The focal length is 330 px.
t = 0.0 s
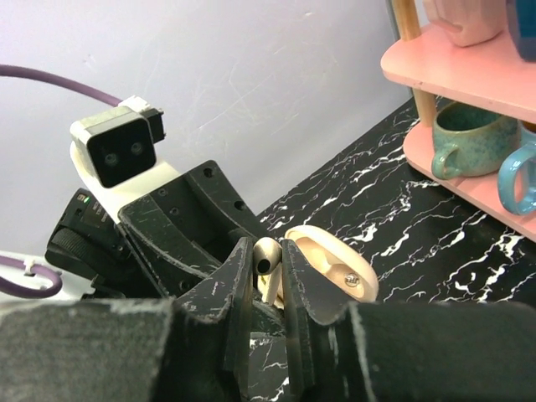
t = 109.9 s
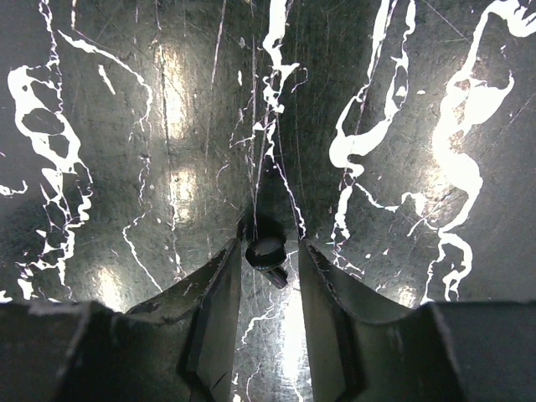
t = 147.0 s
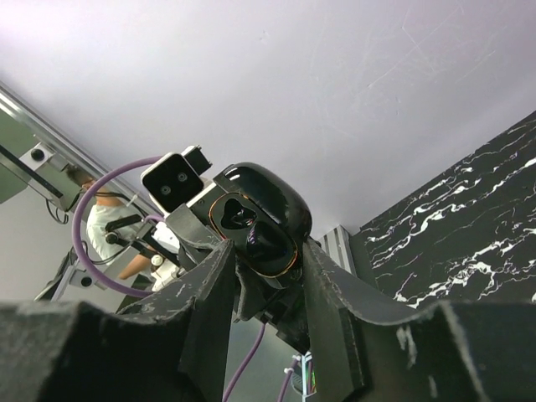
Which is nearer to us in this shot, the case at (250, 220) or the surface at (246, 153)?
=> The case at (250, 220).
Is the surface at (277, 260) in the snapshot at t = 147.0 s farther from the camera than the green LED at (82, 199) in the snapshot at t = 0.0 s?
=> No.
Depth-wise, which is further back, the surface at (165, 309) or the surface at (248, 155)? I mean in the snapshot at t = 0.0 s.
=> The surface at (248, 155).
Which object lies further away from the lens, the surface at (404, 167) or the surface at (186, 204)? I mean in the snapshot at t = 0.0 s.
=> The surface at (404, 167).
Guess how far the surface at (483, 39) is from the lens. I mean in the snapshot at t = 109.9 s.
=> 11 cm.
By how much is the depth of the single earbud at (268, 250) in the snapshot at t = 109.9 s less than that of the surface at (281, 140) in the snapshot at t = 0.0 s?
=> 57 cm.
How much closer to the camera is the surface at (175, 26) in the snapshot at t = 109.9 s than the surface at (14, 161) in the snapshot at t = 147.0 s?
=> 51 cm.
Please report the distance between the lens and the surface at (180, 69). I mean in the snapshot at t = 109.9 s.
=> 12 cm.
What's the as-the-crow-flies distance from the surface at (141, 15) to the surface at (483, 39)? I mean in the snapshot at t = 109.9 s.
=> 12 cm.
